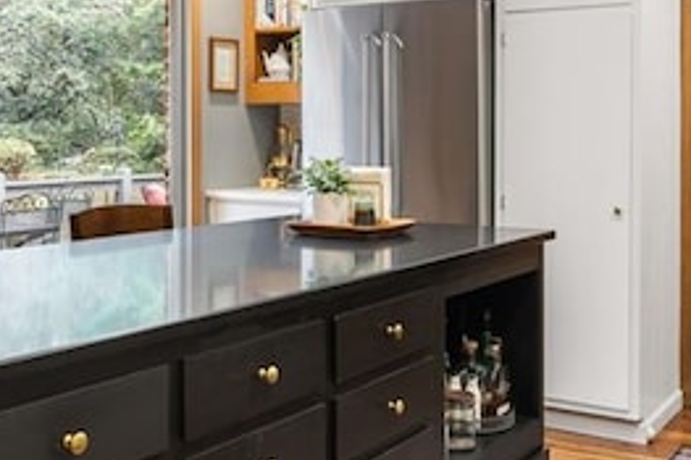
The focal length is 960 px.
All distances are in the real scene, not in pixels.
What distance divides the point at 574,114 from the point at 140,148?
2.05 metres

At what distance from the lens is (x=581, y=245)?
382 centimetres

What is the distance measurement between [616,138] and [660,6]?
0.59 meters

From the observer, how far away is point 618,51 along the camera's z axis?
367cm

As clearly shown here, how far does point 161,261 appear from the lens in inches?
82.4

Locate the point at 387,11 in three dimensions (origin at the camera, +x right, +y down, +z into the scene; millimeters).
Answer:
(185, -961, 4142)

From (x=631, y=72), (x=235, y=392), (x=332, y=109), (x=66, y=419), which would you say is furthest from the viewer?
(x=332, y=109)

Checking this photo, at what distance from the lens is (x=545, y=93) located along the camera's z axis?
3.86 m

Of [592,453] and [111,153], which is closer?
[592,453]

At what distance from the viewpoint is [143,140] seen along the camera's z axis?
459cm

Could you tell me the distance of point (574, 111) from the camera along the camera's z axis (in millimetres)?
3795

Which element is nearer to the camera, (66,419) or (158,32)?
(66,419)

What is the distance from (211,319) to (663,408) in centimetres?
293

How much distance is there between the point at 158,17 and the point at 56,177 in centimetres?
99

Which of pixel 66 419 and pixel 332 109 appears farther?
pixel 332 109

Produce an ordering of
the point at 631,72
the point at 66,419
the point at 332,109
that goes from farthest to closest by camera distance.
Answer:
the point at 332,109, the point at 631,72, the point at 66,419

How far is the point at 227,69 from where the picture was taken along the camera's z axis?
16.0ft

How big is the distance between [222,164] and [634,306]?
220 centimetres

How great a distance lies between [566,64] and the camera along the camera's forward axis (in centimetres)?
379

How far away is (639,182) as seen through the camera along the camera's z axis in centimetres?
369

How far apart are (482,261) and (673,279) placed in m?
1.92

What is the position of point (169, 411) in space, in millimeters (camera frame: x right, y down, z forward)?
(-270, 275, 1498)

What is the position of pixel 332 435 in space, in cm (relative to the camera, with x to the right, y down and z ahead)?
(-3, 39, 190)
